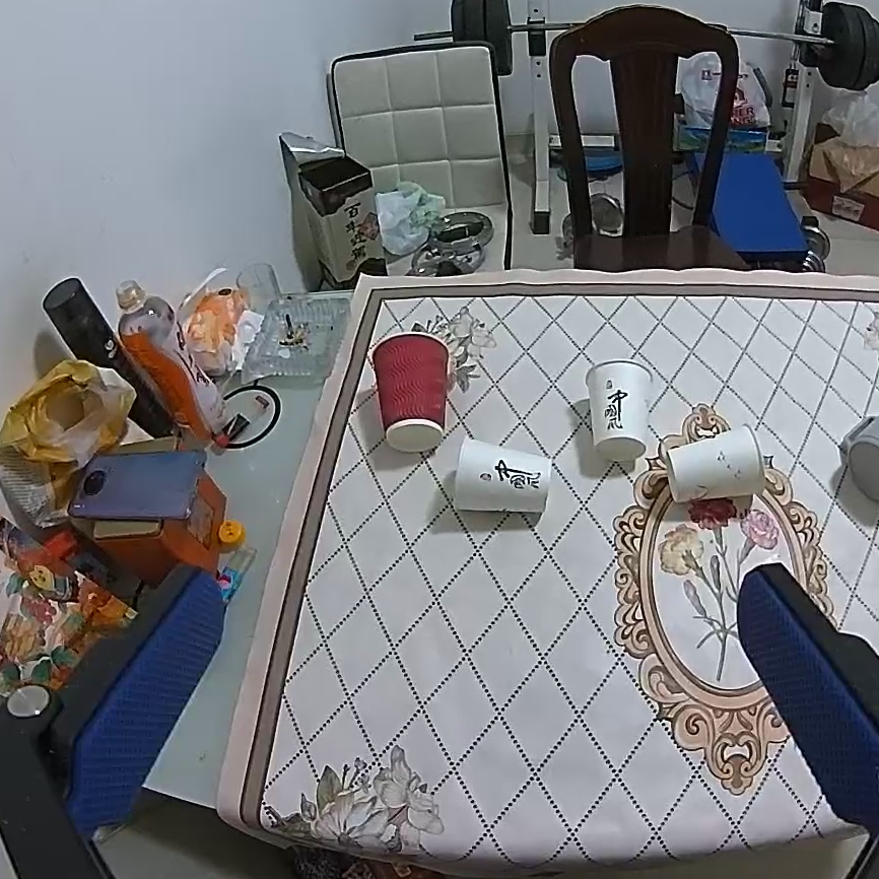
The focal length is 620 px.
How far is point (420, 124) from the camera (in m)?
1.441
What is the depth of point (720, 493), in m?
0.571
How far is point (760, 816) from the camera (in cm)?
38.8
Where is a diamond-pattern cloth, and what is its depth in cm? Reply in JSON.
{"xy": [448, 637], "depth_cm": 54.0}
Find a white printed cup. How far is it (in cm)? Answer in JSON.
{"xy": [713, 468], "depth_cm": 56.4}
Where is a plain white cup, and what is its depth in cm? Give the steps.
Pixel: (492, 477)
Opposite edges: (455, 472), (548, 491)
Size in pixels = √((548 - 455)² + (491 - 472)²) = 95 px
Real size ≈ 9.0 cm
Distance from the camera = focal length × real size / size in pixels = 620 × 9.0 / 95 = 58.7 cm
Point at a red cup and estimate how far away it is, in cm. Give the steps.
Pixel: (413, 362)
Opposite edges: (410, 333), (410, 452)
Size in pixels = 452 - 333 = 119 px
Real size ≈ 13.2 cm
Distance from the camera = focal length × real size / size in pixels = 620 × 13.2 / 119 = 68.8 cm
